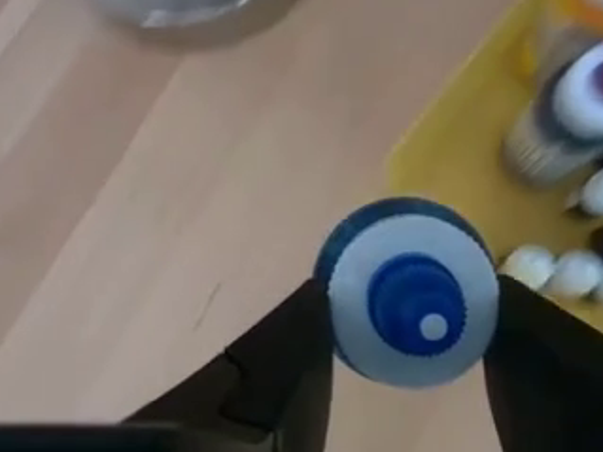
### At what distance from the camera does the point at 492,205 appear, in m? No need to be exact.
0.30 m

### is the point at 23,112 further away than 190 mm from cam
yes

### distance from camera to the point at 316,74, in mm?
313 mm

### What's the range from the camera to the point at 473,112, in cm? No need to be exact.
31 cm

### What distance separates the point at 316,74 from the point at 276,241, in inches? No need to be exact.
3 in

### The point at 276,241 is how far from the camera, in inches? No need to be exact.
12 in

